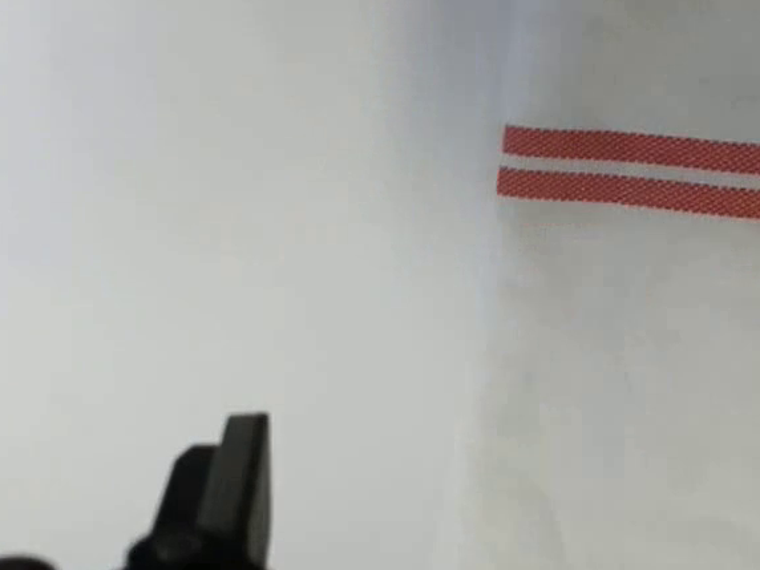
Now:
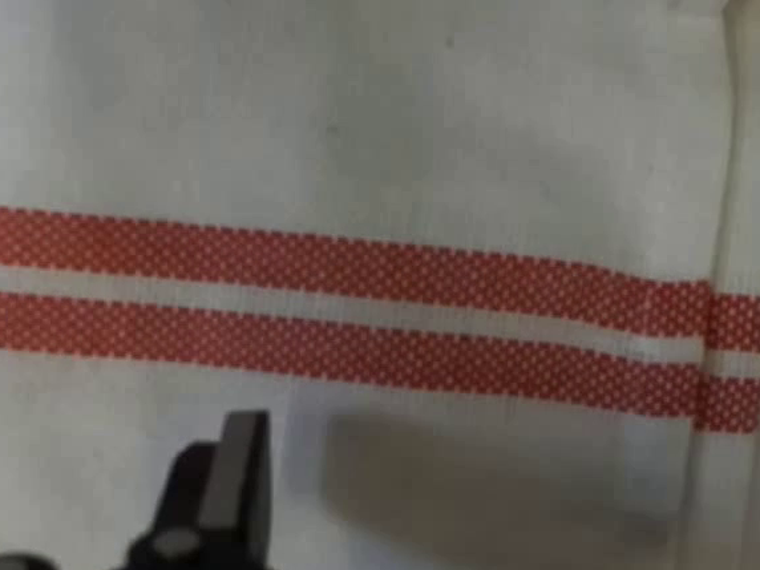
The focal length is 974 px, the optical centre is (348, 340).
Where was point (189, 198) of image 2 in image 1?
[623, 119]
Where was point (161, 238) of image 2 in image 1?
[607, 141]
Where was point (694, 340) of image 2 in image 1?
out of view
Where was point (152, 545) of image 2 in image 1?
on the gripper
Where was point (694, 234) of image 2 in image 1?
out of view
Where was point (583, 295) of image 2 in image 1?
out of view
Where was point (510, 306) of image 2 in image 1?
out of view
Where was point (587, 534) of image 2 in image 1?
out of view
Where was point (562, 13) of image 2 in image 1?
out of view
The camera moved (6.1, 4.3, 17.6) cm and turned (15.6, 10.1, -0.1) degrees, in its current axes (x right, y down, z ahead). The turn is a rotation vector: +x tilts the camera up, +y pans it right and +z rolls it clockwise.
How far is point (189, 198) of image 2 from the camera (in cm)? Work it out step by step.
Match in image 1: (623, 119)
Lens distortion: small
Corrected for the turn = (623, 119) rotated by (-15.6, -10.1, 0.1) degrees = (440, 392)
Parallax in x = 440 - 189 = 251 px
Pixels from centre = 440 - 348 = 92 px
Depth = (focal length * move right - pixels from centre * move ahead) / parallax = (974 * 6.1 - 92 * 17.6) / 251 = (5941.4 - 1619.2) / 251 = 4322.2 / 251 = 17.2 cm
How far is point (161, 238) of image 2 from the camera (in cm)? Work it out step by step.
Match in image 1: (607, 141)
Lens distortion: small
Corrected for the turn = (607, 141) rotated by (-15.6, -10.1, 0.1) degrees = (426, 412)
Parallax in x = 426 - 161 = 265 px
Pixels from centre = 426 - 348 = 78 px
Depth = (focal length * move right - pixels from centre * move ahead) / parallax = (974 * 6.1 - 78 * 17.6) / 265 = (5941.4 - 1372.8) / 265 = 4568.6 / 265 = 17.2 cm
